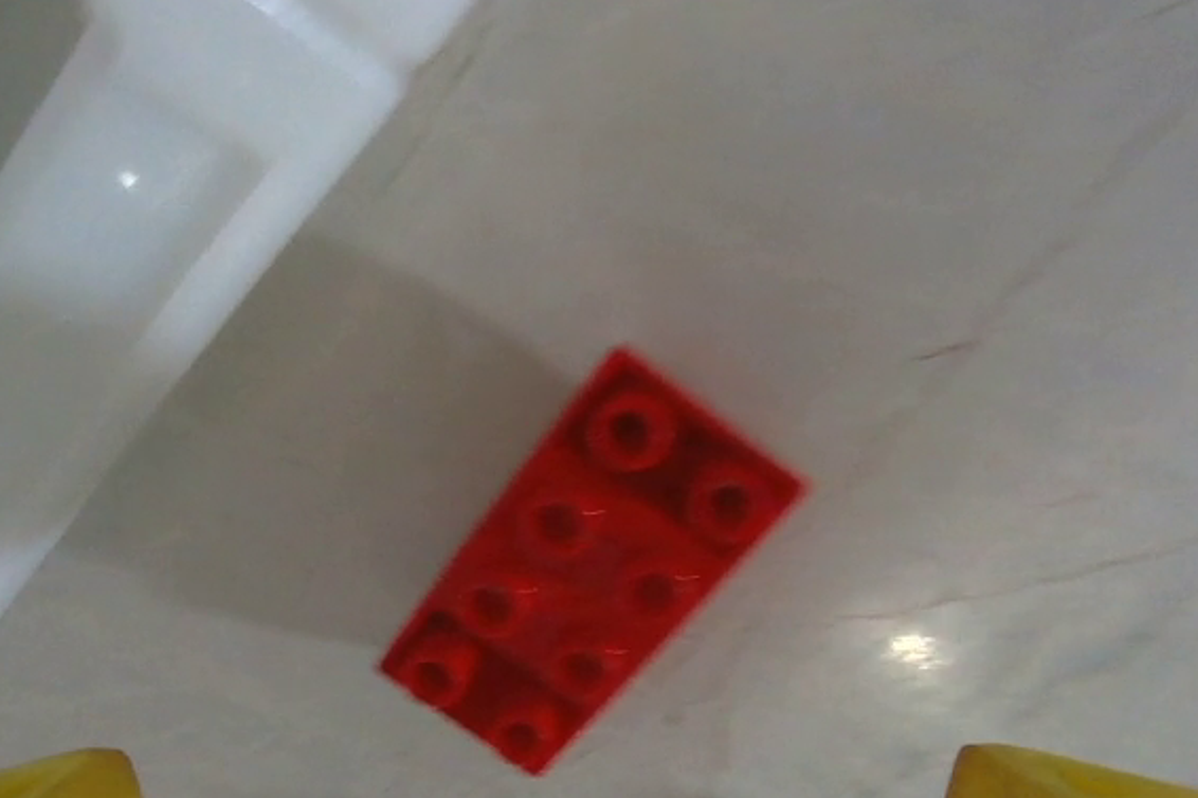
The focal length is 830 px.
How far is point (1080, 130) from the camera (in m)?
0.105
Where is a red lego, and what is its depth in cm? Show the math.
Pixel: (589, 555)
Opposite edges: (496, 502), (670, 636)
Apparent size = √((670 − 496)² + (636 − 502)²) = 220 px
True size ≈ 3.1 cm
Distance = focal length × true size / apparent size = 830 × 3.1 / 220 = 11.7 cm
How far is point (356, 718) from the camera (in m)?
0.157
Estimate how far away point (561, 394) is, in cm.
12.9
